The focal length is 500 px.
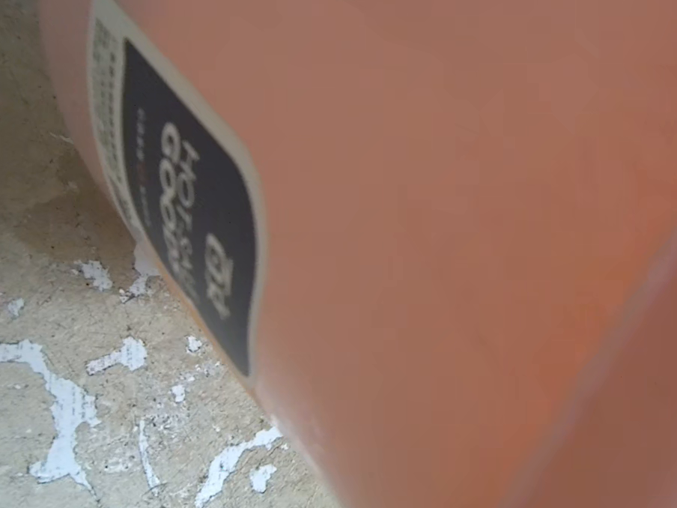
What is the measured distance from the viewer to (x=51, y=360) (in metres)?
0.219

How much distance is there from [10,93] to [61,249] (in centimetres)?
5.7

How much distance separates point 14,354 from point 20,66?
0.103m

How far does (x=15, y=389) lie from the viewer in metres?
0.211

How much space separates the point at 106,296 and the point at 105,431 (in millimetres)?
54

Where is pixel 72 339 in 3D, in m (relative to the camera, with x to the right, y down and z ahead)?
(-0.105, 0.034, 0.224)

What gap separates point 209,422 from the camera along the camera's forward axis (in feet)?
0.843

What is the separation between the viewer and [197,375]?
25.5 centimetres

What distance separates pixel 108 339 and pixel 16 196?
61 mm

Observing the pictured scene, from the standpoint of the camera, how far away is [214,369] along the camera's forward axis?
0.260 metres

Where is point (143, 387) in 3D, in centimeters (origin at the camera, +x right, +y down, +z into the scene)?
(-8.4, 5.7, 23.9)

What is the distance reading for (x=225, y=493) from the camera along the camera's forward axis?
260 millimetres

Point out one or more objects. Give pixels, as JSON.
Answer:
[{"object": "dark label", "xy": [187, 198]}]

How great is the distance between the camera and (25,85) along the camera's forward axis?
0.223m

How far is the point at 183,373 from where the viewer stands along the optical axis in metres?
0.251
